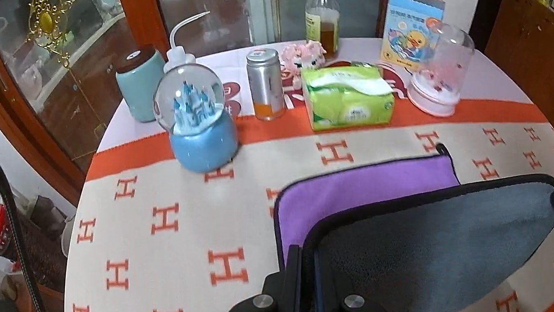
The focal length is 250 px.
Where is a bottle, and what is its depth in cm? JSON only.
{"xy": [322, 16], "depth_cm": 42.6}
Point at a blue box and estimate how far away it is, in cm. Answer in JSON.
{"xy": [414, 28], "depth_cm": 42.3}
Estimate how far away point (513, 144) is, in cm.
38.7
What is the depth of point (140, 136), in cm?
40.9
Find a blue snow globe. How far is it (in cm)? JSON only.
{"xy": [198, 125], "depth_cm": 30.3}
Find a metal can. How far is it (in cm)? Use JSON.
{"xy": [265, 85], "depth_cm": 36.0}
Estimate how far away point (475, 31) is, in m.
1.551
